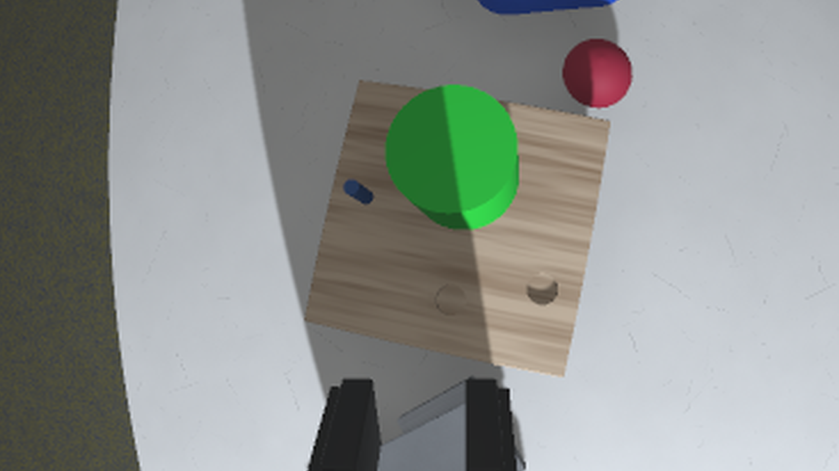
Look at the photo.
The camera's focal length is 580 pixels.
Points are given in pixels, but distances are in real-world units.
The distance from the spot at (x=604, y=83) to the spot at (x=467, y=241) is 11.6 centimeters.
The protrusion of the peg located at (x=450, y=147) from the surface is 4.8 centimeters.
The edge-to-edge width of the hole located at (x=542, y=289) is 1.4 centimeters.
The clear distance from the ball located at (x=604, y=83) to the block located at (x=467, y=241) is 2.4 centimeters.
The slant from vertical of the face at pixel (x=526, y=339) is 90°.
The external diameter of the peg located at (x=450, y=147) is 4.9 centimeters.
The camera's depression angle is 78°.
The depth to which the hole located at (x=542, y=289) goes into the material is 0.4 centimeters.
